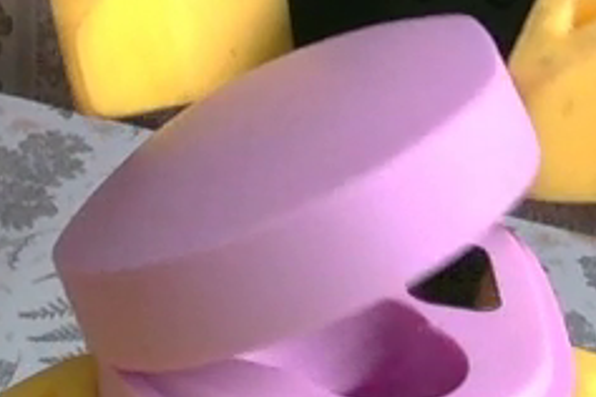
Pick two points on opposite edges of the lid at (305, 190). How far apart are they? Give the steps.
Physical size ≈ 3.8 cm
Edge pixels: (72, 297), (516, 95)
Apparent size = √((516 - 72)² + (297 - 95)²) = 488 px
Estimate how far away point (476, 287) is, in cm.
9.1
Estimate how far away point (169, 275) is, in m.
0.068
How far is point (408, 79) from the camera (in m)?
0.083
